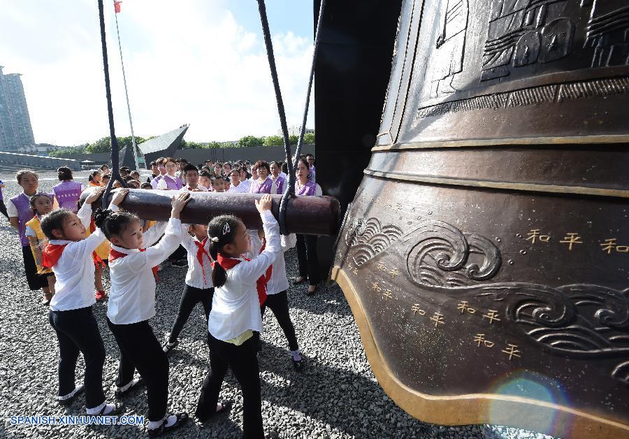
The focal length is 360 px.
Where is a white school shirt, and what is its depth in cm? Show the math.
Location: (244, 290)
Opposite edges: (220, 339), (276, 220)
Span in pixels = √((276 - 220)² + (339 - 220)²) = 132 px
True span ≈ 66.8 cm
Depth = focal length × true span / span in pixels = 360 × 66.8 / 132 = 182.2 cm
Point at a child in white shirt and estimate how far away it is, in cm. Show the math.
Location: (77, 305)
Opposite edges: (68, 210), (89, 414)
Span in pixels = √((89 - 68)² + (414 - 210)²) = 205 px
True span ≈ 120.8 cm
Depth = focal length × true span / span in pixels = 360 × 120.8 / 205 = 212.1 cm
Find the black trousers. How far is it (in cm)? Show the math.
Location: (75, 342)
Opposite edges: (70, 310), (91, 407)
Span in pixels = √((91 - 70)² + (407 - 310)²) = 99 px
True span ≈ 59.9 cm
Depth = focal length × true span / span in pixels = 360 × 59.9 / 99 = 217.8 cm
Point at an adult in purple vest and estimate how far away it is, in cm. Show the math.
Location: (307, 240)
Opposite edges: (303, 159), (309, 295)
Span in pixels = √((309 - 303)² + (295 - 159)²) = 136 px
True span ≈ 136.7 cm
Depth = focal length × true span / span in pixels = 360 × 136.7 / 136 = 361.9 cm
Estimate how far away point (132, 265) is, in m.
1.94
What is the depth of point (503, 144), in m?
0.89
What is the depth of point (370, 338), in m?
0.98
